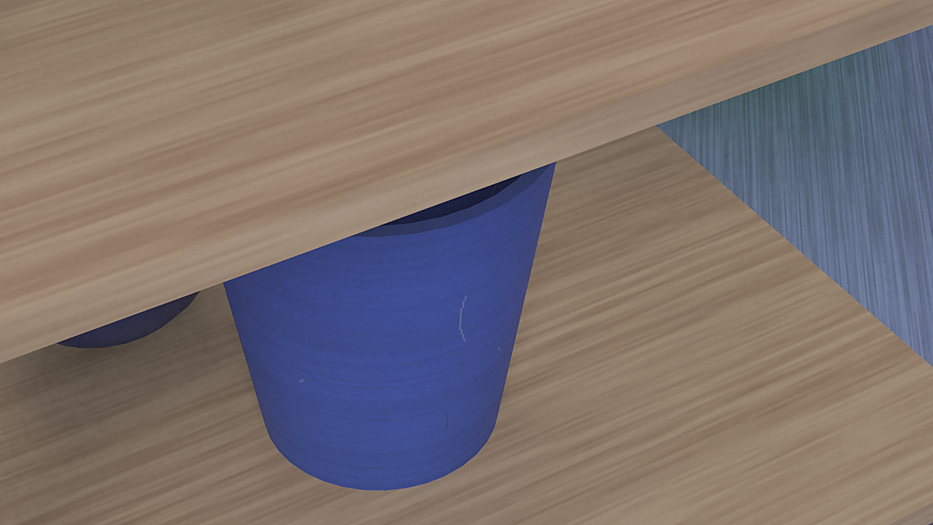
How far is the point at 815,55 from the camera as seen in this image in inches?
10.86

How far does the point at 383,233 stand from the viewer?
0.322 metres

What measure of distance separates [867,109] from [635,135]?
0.223ft

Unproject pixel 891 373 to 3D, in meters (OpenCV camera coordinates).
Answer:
(0.093, 0.024, 0.406)

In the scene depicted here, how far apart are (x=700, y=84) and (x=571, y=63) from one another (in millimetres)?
19

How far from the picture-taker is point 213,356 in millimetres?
408

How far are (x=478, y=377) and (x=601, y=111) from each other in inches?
4.54

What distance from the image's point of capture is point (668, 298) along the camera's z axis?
425mm

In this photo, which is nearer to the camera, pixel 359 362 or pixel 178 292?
pixel 178 292

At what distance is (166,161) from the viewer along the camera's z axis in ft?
0.810

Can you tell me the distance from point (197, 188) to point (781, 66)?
0.089 m

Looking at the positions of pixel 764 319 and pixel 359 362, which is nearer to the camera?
pixel 359 362

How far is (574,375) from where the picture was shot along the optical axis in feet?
1.329

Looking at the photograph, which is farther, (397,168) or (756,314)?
(756,314)

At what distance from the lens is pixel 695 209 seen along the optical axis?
45.0 cm

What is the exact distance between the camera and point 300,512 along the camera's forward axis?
0.374 meters

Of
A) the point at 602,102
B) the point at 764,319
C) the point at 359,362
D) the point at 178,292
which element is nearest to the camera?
the point at 178,292

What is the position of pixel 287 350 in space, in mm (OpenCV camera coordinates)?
(-34, 17, 352)

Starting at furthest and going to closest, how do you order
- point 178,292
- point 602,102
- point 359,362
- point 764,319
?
point 764,319 > point 359,362 > point 602,102 > point 178,292

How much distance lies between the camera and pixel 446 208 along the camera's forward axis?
0.393 meters

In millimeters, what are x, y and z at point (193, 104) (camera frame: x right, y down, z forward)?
(-38, -22, 257)

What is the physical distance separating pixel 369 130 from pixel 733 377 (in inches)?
6.83
